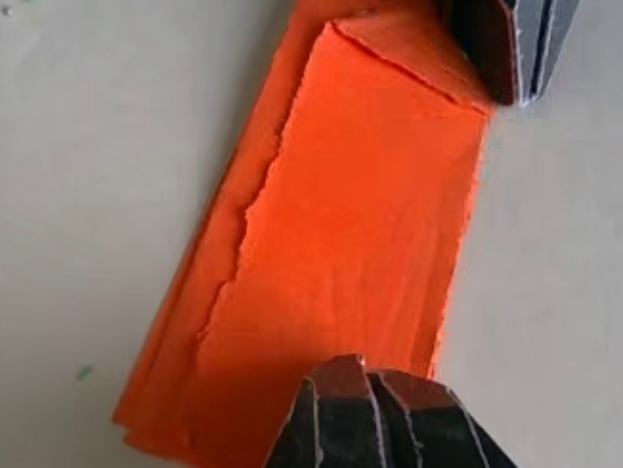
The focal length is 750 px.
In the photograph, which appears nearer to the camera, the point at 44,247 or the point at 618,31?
the point at 44,247

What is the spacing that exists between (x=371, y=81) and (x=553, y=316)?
5.1 centimetres

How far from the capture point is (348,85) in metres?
0.134

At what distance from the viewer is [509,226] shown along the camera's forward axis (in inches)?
4.88

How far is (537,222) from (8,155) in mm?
88

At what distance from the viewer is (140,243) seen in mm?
119

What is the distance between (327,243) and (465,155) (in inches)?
1.21

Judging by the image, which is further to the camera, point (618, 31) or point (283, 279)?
point (618, 31)

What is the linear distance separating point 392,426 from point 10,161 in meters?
0.080

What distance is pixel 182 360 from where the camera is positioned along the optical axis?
110 mm

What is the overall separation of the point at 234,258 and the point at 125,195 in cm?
2.1

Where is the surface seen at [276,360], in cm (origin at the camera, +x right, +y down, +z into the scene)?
(-0.5, 1.9, 11.1)

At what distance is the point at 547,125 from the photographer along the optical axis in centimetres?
13.3

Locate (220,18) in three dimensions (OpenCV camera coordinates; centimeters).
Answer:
(-1.6, -3.9, 14.0)

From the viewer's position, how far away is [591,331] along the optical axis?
0.120 m

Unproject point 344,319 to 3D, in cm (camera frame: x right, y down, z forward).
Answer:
(0.5, 1.3, 11.5)

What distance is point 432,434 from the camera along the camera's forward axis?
7.4 centimetres

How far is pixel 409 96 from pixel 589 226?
0.038 m

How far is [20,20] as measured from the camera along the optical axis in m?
0.135

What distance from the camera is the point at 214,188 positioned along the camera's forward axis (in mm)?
124
